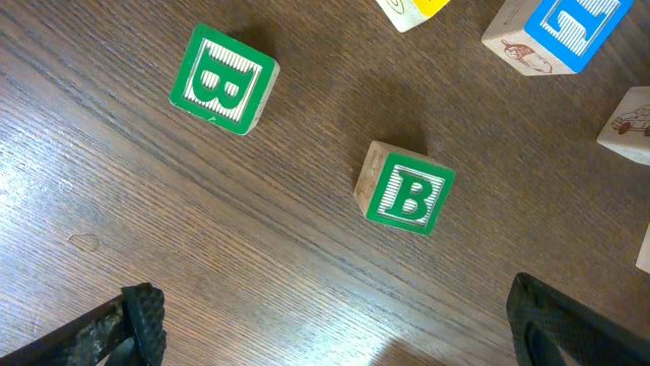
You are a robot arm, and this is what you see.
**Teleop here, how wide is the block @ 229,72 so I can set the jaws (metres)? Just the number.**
0.031

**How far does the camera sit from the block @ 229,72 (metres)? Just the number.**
0.117

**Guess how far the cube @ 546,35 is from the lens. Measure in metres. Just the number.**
0.121

